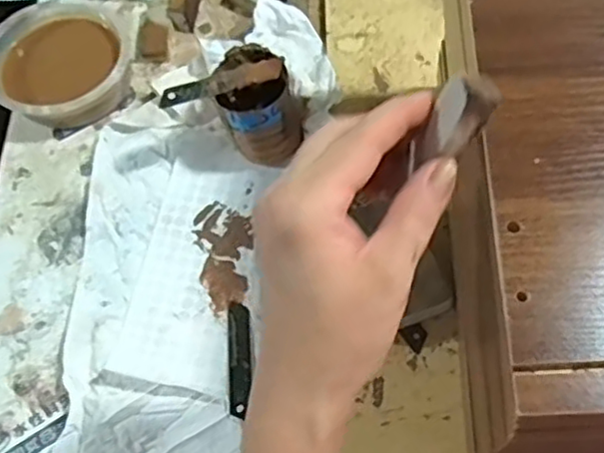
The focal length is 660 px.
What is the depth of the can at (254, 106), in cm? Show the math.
Edge pixels: (233, 47), (283, 166)
Physical size across the view ≈ 10.9 cm
Size in pixels = √((283 − 233)² + (166 − 47)²) = 129 px
Distance = focal length × physical size ÷ size in pixels = 660 × 10.9 ÷ 129 = 55.8 cm
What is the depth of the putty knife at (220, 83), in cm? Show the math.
Edge pixels: (159, 100), (282, 64)
Physical size across the view ≈ 10.2 cm
Size in pixels = √((282 − 159)² + (100 − 64)²) = 128 px
Distance = focal length × physical size ÷ size in pixels = 660 × 10.2 ÷ 128 = 52.6 cm
